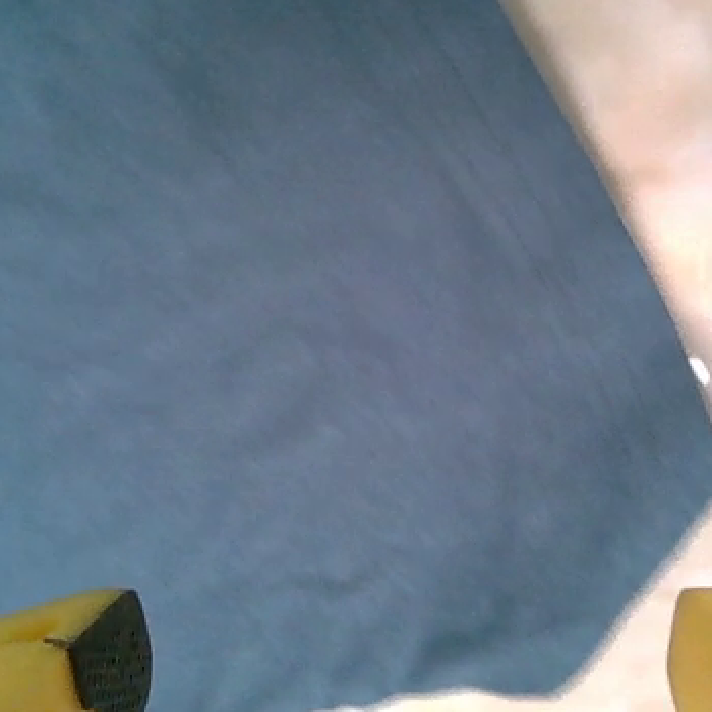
Sideways, where's the fabric at column 214, row 285 compared to the fingertips? Roughly is fine. Write numbers in words.
Answer: forty millimetres to the left
What's the approach distance from the fingertips to the fabric at column 214, row 285? Roughly is fine. Write numbers in words.
Answer: eighty-six millimetres
